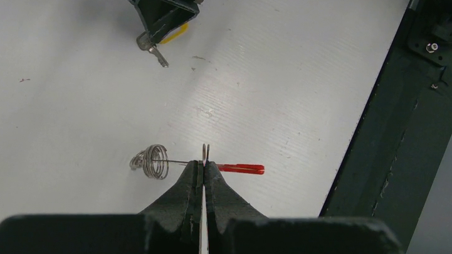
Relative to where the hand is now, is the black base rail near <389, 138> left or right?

Right, I think.

